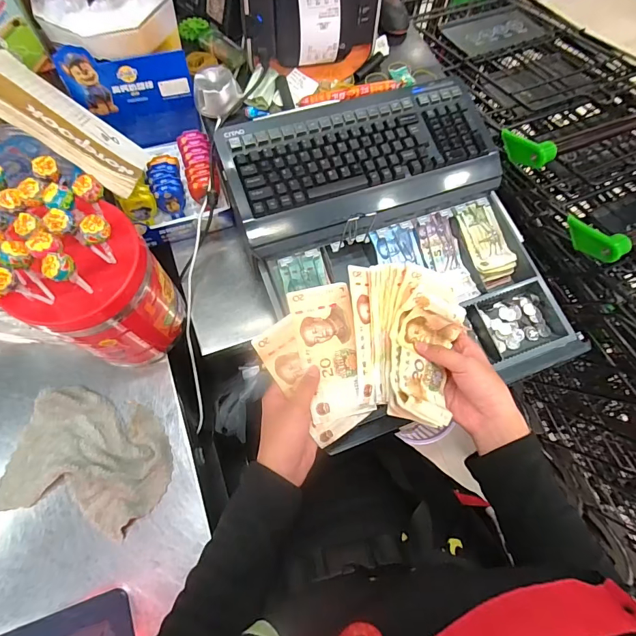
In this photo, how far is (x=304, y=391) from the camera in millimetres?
397

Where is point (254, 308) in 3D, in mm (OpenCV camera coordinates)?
(-100, -15, 619)

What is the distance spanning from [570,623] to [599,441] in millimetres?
813

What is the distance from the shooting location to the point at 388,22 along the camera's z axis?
0.665 m

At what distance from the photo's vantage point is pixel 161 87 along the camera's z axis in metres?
0.562

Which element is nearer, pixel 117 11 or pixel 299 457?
pixel 299 457

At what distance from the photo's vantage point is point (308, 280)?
57.3 cm

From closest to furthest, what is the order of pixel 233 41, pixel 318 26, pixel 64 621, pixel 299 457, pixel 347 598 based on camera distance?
pixel 347 598
pixel 299 457
pixel 64 621
pixel 318 26
pixel 233 41

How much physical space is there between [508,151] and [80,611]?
0.890 metres

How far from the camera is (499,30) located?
0.893 metres

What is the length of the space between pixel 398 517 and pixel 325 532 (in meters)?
0.076

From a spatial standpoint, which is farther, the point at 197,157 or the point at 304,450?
the point at 197,157

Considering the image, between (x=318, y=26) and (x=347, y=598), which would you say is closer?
(x=347, y=598)

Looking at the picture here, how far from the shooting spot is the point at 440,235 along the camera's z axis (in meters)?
0.616

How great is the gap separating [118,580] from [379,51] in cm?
85.5

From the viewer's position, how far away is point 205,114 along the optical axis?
57.1 cm

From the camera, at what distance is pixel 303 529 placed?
15.30 inches

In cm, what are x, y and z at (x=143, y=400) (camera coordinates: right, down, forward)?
(-24.8, 11.8, 55.7)

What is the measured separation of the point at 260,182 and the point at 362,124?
18.0 cm

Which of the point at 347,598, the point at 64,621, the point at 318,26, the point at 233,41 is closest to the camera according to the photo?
the point at 347,598

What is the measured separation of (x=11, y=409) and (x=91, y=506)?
184mm

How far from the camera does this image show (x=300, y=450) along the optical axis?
0.380 m

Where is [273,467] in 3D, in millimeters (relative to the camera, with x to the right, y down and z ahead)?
(-41, 138, 362)
